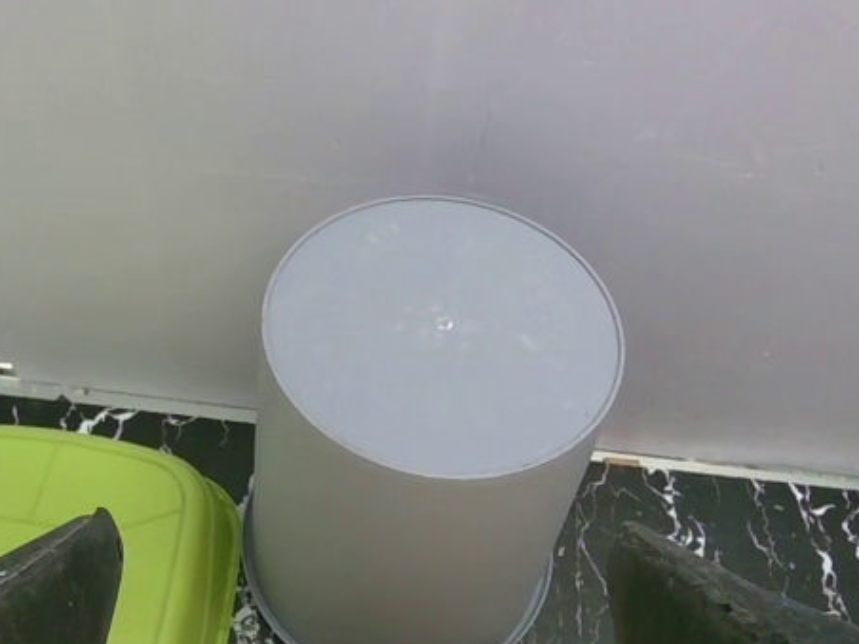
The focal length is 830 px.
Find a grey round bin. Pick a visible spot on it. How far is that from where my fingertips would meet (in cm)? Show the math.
Where the fingertips would meet: at (360, 537), depth ≈ 14.9 cm
Grey round bin: at (438, 386), depth ≈ 41.3 cm
Forward = object depth - fingertip depth = 41.3 - 14.9 = 26.4 cm
Right of the fingertips ≈ 3.5 cm
Down from the fingertips ≈ -4.2 cm
Total distance = sqrt(forward^2 + right^2 + down^2) = sqrt(26.4^2 + 3.5^2 + (-4.2)^2) = 27.0 cm
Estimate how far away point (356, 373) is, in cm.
41.4
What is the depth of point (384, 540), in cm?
43.8
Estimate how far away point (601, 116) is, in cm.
48.3
